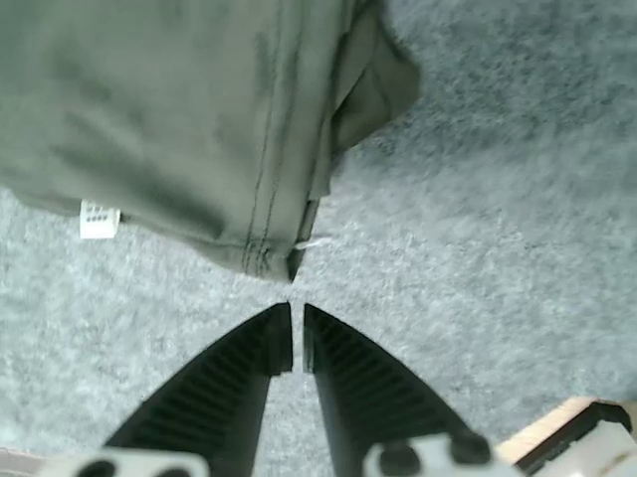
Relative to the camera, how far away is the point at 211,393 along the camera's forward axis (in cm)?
9.5

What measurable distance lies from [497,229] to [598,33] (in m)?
0.076

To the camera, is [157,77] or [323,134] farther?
[323,134]

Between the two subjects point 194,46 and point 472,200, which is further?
point 472,200

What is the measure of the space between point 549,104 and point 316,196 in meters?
0.091

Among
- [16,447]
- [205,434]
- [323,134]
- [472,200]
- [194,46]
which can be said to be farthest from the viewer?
[16,447]

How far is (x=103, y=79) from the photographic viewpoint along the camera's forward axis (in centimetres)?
12.5

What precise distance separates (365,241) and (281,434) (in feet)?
0.365

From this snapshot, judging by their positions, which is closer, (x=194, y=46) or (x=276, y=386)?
(x=194, y=46)

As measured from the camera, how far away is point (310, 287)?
0.644ft

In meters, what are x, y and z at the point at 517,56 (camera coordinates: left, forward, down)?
(-0.071, 0.160, -0.065)

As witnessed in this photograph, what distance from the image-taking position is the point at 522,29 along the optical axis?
0.157 meters

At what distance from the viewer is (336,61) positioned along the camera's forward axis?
13.6 cm

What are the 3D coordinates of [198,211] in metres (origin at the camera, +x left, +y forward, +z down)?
(0.044, 0.166, -0.010)

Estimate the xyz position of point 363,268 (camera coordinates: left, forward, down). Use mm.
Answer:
(-20, 191, 13)

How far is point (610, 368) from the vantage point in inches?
7.74

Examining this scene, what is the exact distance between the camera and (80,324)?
212 millimetres

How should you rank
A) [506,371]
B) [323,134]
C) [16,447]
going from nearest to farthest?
[323,134] → [506,371] → [16,447]

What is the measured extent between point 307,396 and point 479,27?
172 millimetres

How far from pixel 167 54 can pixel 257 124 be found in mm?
31

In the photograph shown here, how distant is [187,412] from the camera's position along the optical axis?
0.289 feet

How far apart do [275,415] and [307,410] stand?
0.054 feet

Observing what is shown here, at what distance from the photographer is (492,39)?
0.158 m
